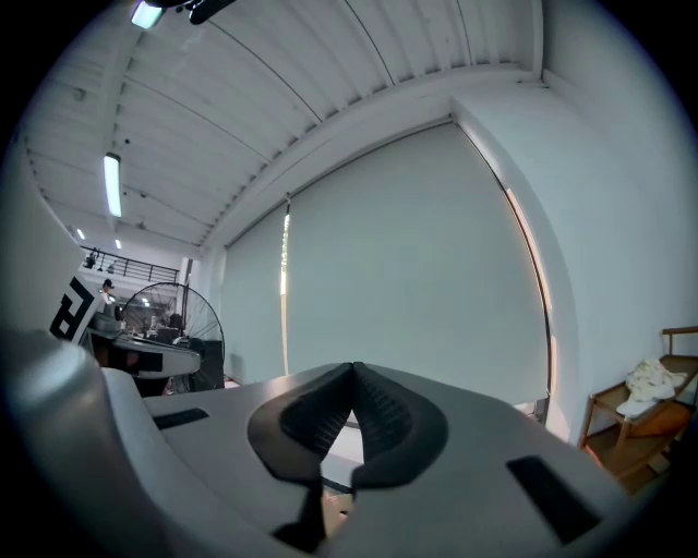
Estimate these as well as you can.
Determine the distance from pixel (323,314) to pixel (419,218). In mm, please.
About 1031 millimetres apart.
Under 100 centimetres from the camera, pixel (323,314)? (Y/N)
N
